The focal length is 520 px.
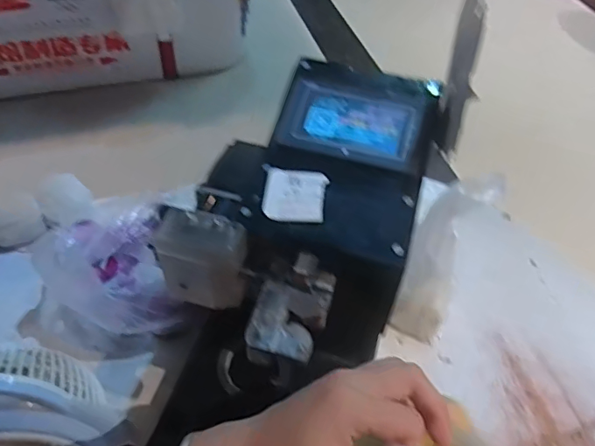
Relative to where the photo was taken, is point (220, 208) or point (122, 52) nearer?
point (220, 208)

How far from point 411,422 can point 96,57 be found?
2.307m

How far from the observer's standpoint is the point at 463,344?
80.7cm

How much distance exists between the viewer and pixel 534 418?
730mm

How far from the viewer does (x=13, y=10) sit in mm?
1920

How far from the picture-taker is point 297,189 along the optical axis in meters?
0.475

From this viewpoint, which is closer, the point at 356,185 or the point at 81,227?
the point at 356,185

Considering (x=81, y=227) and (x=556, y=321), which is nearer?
(x=81, y=227)

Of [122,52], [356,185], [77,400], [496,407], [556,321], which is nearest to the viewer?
[356,185]

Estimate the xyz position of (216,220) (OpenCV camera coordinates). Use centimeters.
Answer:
(-6.9, -0.2, 43.7)

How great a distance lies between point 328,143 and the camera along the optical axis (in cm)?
50.6

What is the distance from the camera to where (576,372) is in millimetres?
827

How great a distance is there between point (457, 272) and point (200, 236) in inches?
26.32

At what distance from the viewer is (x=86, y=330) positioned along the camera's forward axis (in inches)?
31.51

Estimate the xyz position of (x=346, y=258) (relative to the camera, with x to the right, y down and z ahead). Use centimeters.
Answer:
(4.2, 3.1, 44.6)

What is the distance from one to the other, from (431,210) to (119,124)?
6.968 ft

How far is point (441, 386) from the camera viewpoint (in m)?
0.769

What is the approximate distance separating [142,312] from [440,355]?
45.4cm

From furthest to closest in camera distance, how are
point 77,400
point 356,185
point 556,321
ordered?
point 556,321, point 77,400, point 356,185

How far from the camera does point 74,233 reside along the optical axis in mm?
821

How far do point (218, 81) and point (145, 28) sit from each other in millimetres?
418

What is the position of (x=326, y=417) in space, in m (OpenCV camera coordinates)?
(0.017, 0.110, 0.291)

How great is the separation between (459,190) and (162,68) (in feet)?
6.470
